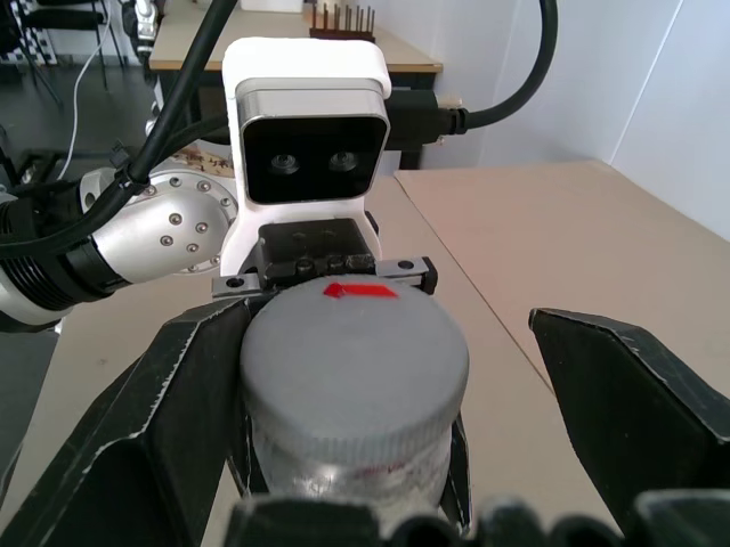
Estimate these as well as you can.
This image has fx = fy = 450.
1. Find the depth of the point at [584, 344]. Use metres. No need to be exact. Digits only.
0.08
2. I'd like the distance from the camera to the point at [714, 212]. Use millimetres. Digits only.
606
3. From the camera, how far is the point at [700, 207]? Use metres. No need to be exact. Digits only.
0.62
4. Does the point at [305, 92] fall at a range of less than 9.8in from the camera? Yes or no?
Yes.
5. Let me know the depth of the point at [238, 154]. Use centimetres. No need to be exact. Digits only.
13
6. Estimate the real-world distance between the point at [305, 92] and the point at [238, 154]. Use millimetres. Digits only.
26
